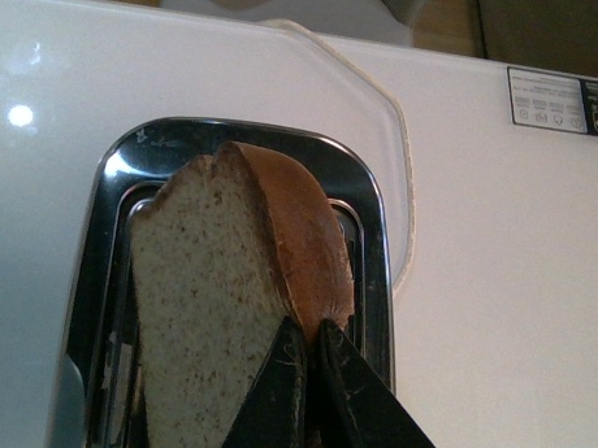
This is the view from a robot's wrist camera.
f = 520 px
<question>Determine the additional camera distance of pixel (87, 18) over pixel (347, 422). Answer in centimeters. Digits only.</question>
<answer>40.9</answer>
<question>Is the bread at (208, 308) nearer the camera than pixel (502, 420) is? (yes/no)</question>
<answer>Yes.</answer>
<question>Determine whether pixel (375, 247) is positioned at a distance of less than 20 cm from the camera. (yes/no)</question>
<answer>No.</answer>
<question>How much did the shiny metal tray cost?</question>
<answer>Can't tell from the photo</answer>
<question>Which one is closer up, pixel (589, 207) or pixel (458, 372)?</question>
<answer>pixel (458, 372)</answer>
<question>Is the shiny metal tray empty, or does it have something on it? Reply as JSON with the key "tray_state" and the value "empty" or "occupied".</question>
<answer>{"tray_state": "occupied"}</answer>
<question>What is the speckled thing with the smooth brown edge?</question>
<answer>A piece of bread</answer>
